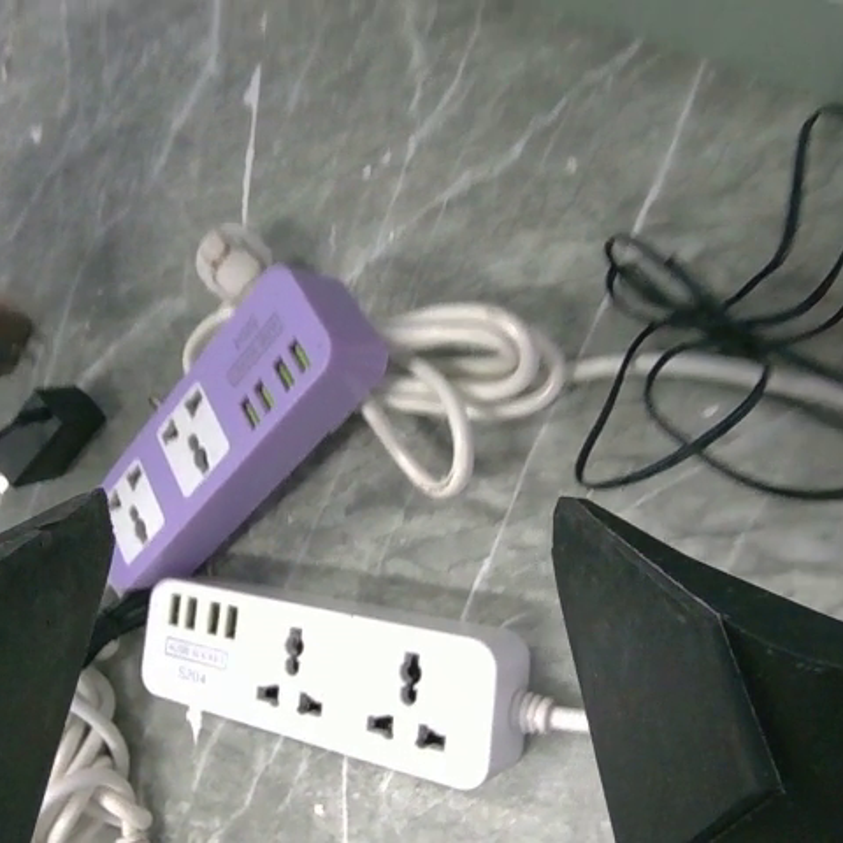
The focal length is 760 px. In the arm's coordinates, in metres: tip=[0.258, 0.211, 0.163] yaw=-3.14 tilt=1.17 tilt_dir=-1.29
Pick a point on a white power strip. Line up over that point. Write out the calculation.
White power strip: at (392, 685)
Where the gripper would land: (567, 546)
Offset right in the image ≈ -0.054 m
Offset up in the image ≈ -0.048 m
Image right, in the arm's axes = (cos(yaw), sin(yaw)) = (cos(-3.14), sin(-3.14)) = (-1.000, -0.002)
Image up, in the arm's axes = (-sin(yaw), cos(yaw)) = (0.002, -1.000)
Move = offset right × image right + offset up × image up = -0.054 × (-1.000, -0.002) + (-0.048) × (0.002, -1.000) = (0.054, 0.048) m
Target = tip + move = (0.258, 0.211) + (0.054, 0.048) = (0.312, 0.259) m
Length of the move = √(0.054² + 0.048²) = 0.072 m
Lined up to begin with (within 0.02 m)? 0.072 ≥ 0.02, so no
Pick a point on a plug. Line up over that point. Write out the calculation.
Plug: at (39, 443)
Where the gripper would land: (567, 546)
Offset right in the image ≈ -0.251 m
Offset up in the image ≈ 0.054 m
Image right, in the arm's axes = (cos(yaw), sin(yaw)) = (cos(-3.14), sin(-3.14)) = (-1.000, -0.002)
Image up, in the arm's axes = (-sin(yaw), cos(yaw)) = (0.002, -1.000)
Move = offset right × image right + offset up × image up = -0.251 × (-1.000, -0.002) + 0.054 × (0.002, -1.000) = (0.251, -0.053) m
Target = tip + move = (0.258, 0.211) + (0.251, -0.053) = (0.509, 0.158) m
Length of the move = √(0.251² + (-0.053)²) = 0.257 m
Lined up to begin with (within 0.02 m)? 0.257 ≥ 0.02, so no
